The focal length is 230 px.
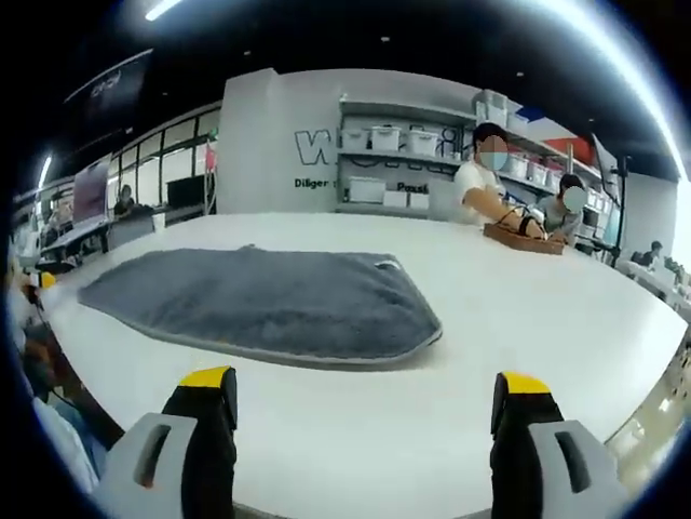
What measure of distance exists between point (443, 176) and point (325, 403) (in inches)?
118.41

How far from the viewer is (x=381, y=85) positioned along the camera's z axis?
2220mm

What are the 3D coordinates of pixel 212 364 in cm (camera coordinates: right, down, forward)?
(-14.6, 9.6, 18.1)

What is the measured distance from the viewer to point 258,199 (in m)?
2.727

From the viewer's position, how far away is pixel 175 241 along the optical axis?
24.43 inches

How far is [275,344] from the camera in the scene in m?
0.217

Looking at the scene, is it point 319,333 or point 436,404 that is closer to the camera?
point 436,404

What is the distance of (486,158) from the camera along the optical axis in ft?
3.520

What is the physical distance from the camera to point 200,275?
35.5cm

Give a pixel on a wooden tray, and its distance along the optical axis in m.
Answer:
(523, 241), 0.695 m

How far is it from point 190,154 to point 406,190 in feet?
12.556

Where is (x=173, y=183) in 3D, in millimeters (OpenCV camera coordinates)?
(-3251, -1519, 2841)

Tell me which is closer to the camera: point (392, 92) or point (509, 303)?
point (509, 303)

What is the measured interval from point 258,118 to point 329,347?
125.30 inches

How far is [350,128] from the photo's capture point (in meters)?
2.439

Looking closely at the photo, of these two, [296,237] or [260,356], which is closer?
[260,356]

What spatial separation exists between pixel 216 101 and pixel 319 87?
76.19 inches

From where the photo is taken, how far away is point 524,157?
2.351 metres
